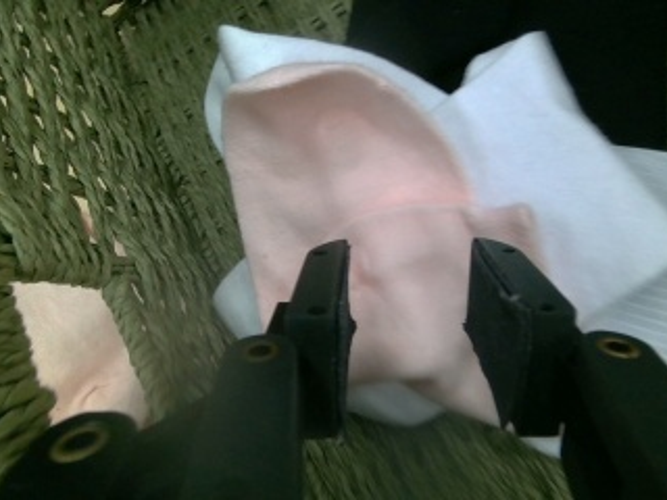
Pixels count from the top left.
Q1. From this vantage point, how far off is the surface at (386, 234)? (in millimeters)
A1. 138 mm

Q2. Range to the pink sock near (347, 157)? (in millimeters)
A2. 150 mm

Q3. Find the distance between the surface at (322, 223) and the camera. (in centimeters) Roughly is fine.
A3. 15 cm

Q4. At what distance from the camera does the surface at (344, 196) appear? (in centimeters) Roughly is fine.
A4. 15 cm

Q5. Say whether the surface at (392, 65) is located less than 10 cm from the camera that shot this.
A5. no

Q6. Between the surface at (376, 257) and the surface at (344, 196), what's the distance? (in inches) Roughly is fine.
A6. 1 in

